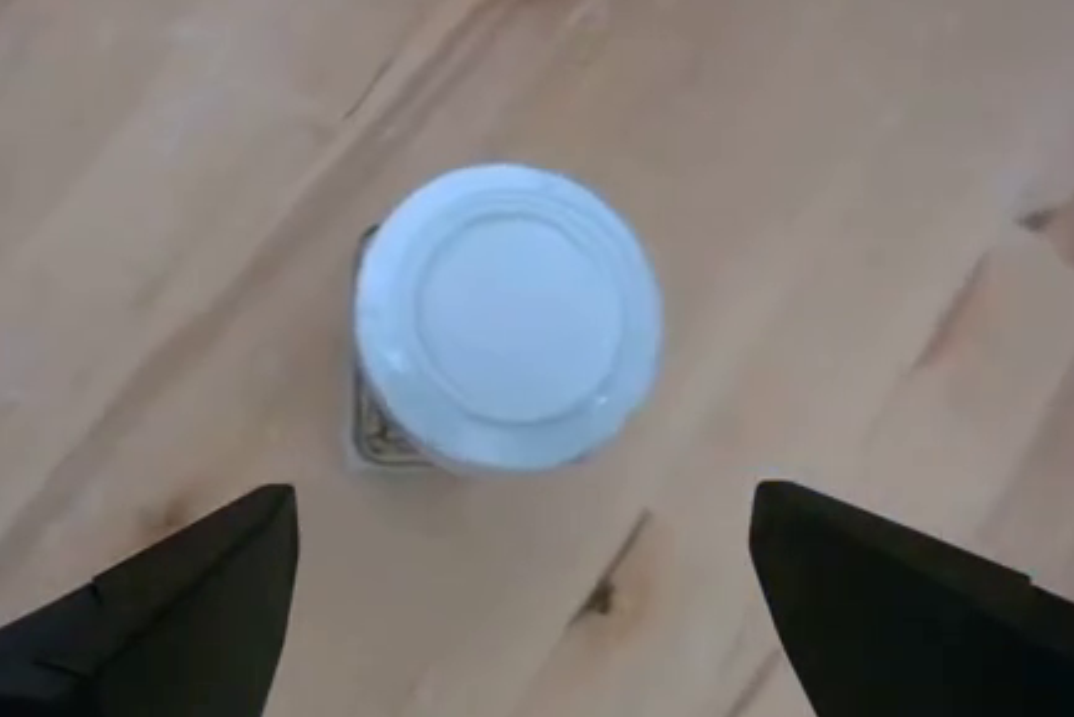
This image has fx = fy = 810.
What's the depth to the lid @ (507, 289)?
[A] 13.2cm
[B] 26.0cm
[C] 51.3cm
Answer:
[A] 13.2cm
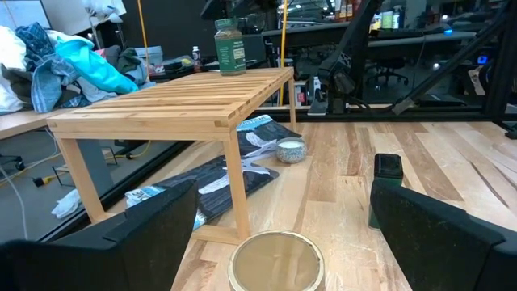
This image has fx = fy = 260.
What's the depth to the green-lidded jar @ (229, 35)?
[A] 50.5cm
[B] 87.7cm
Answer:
[A] 50.5cm
